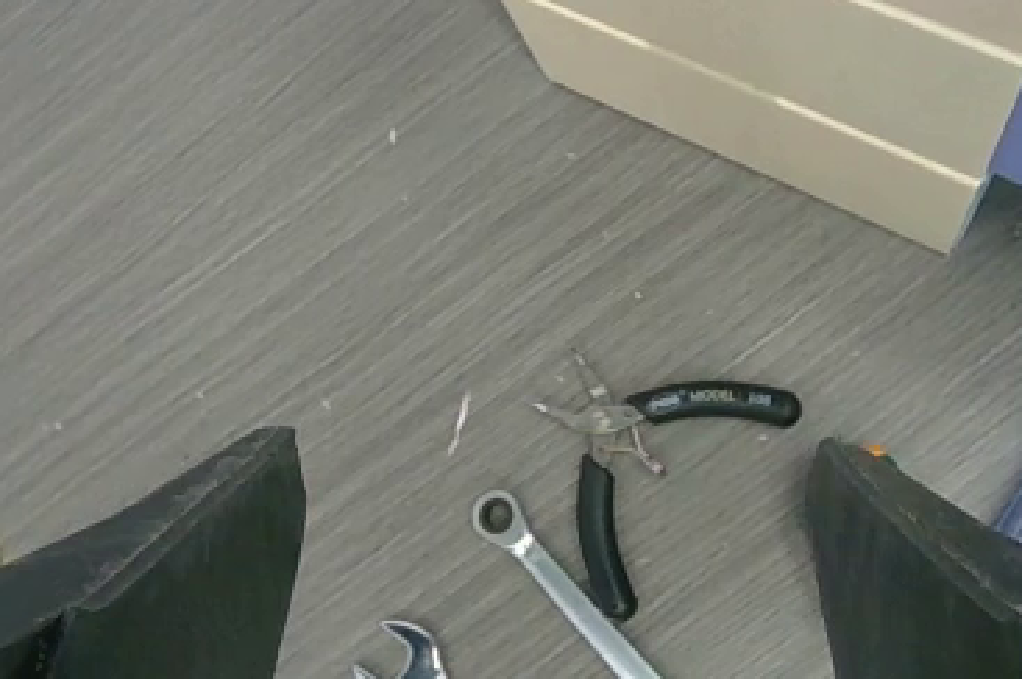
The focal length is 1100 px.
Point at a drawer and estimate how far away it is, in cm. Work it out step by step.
Location: (825, 160)
Opposite edges: (520, 30), (966, 219)
Span in the image = √((966 - 520)² + (219 - 30)²) = 484 px
Physical span ≈ 16.7 cm
Distance = focal length × physical span / span in the image = 1100 × 16.7 / 484 = 38.0 cm
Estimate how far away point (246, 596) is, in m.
0.12
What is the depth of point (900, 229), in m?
0.38
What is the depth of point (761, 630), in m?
0.38
